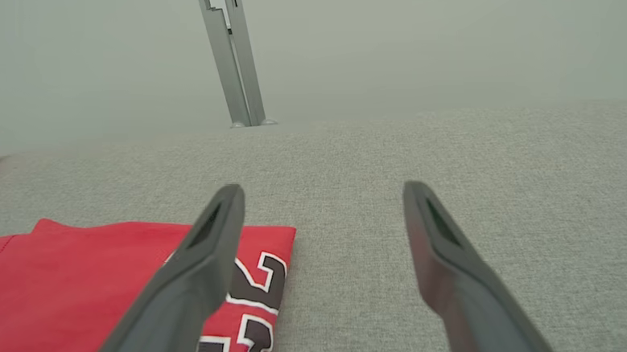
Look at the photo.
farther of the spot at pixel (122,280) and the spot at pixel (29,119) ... the spot at pixel (29,119)
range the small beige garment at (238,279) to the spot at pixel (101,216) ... not found
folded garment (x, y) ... (59,311)
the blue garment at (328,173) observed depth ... not visible
